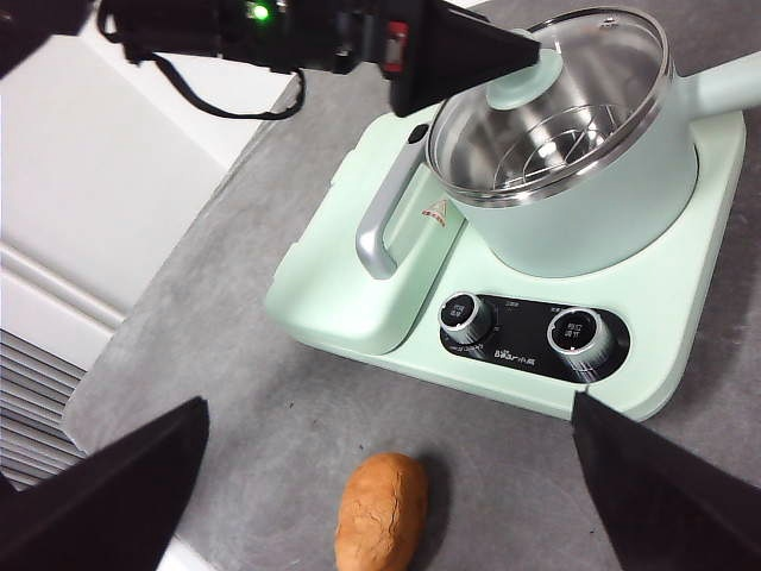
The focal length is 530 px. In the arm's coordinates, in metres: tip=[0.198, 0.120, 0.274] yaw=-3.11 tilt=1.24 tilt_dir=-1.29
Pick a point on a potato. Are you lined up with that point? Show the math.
Potato: at (384, 502)
Going straight down, the gripper lands: below the picture
Gap right in the picture ~ -0.149 m
Gap up in the picture ~ 0.086 m
Picture right, in the arm's axes = (cos(yaw), sin(yaw)) = (cos(-3.11), sin(-3.11)) = (-1.000, -0.032)
Picture up, in the arm's axes = (-sin(yaw), cos(yaw)) = (0.032, -1.000)
Move = gap right * picture right + gap up * picture up = -0.149 * (-1.000, -0.032) + 0.086 * (0.032, -1.000) = (0.152, -0.081) m
Target = tip + move = (0.198, 0.120) + (0.152, -0.081) = (0.350, 0.039) m
Distance to move = sqrt(0.152**2 + (-0.081)**2) = 0.172 m
Lined up (within 0.02 m)? 0.172 >= 0.02, so no
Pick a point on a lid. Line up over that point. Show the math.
Lid: at (497, 157)
Going straight down, the gripper lands: below the picture
Gap right in the picture ~ 0.006 m
Gap up in the picture ~ 0.257 m
Picture right, in the arm's axes = (cos(yaw), sin(yaw)) = (cos(-3.11), sin(-3.11)) = (-1.000, -0.032)
Picture up, in the arm's axes = (-sin(yaw), cos(yaw)) = (0.032, -1.000)
Move = gap right * picture right + gap up * picture up = 0.006 * (-1.000, -0.032) + 0.257 * (0.032, -1.000) = (0.002, -0.257) m
Target = tip + move = (0.198, 0.120) + (0.002, -0.257) = (0.200, -0.137) m
Distance to move = sqrt(0.002**2 + (-0.257)**2) = 0.257 m
Already lined up (within 0.02 m)? 0.257 >= 0.02, so no
